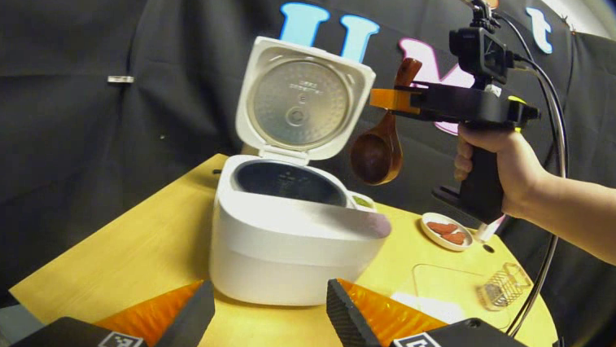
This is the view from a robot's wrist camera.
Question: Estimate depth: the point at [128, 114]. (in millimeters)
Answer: around 745 millimetres

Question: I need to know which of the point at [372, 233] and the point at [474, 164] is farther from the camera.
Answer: the point at [372, 233]

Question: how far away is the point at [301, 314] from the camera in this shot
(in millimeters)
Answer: around 335 millimetres

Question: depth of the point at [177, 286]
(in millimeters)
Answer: around 308 millimetres

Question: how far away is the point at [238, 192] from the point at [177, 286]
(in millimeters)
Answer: around 192 millimetres

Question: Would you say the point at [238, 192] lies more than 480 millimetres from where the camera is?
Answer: no

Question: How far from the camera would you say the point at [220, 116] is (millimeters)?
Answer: around 832 millimetres

